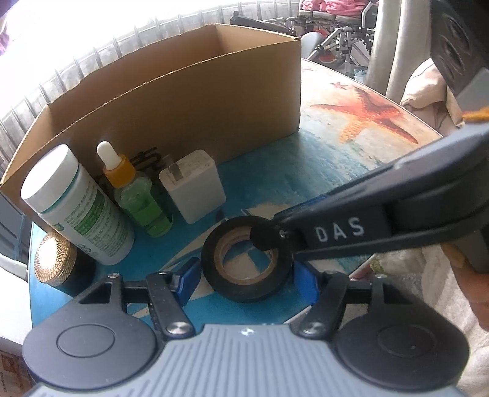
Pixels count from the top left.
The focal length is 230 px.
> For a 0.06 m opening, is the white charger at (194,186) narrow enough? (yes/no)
Yes.
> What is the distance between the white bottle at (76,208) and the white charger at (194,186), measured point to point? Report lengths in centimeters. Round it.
Around 9 cm.
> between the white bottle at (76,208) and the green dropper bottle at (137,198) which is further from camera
The green dropper bottle.
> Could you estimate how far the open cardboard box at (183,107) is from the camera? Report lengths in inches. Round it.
Around 7 in.
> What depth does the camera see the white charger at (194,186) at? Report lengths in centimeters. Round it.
Around 17 cm.
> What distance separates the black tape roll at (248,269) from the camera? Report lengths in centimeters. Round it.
Around 16 cm.
